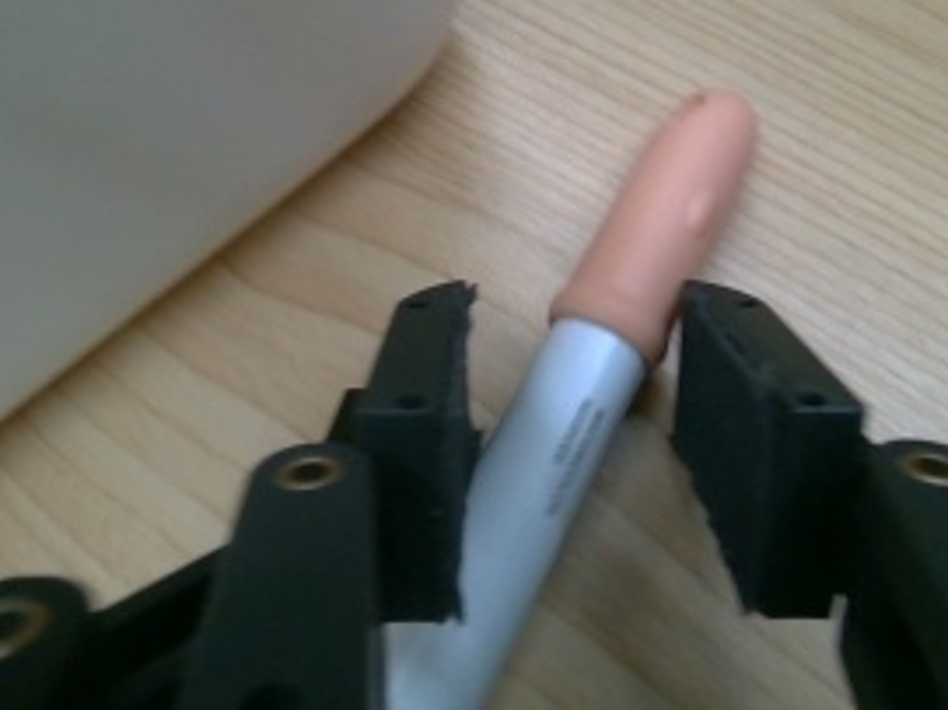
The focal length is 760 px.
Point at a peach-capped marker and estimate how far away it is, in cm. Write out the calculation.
Location: (655, 229)
Endpoints: (522, 381), (612, 427)
Size in the image = √((612 − 522)² + (427 − 381)²) = 101 px
Physical size ≈ 1.3 cm
Distance = focal length × physical size / size in the image = 760 × 1.3 / 101 = 9.8 cm
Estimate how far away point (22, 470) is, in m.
0.110
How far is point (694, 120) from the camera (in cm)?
10.2
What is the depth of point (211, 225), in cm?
10.5
